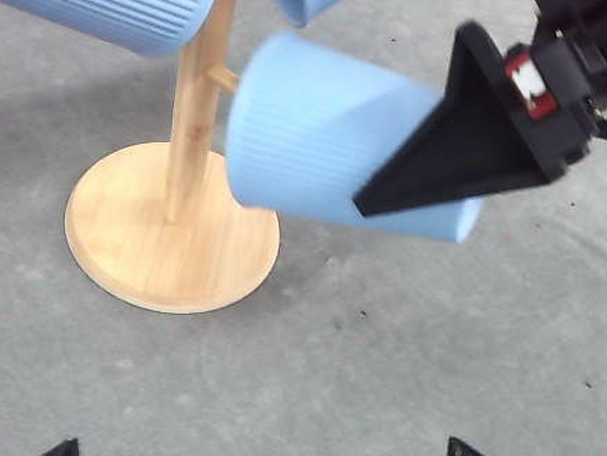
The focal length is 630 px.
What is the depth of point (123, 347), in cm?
40.1
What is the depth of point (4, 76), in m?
0.514
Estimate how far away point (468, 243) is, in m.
0.512
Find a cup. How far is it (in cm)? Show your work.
Location: (319, 118)
Endpoints: (343, 222), (374, 67)
Apparent size = √((374 - 343)² + (222 - 67)²) = 158 px
True size ≈ 7.1 cm
Distance = focal length · true size / apparent size = 630 · 7.1 / 158 = 28.3 cm
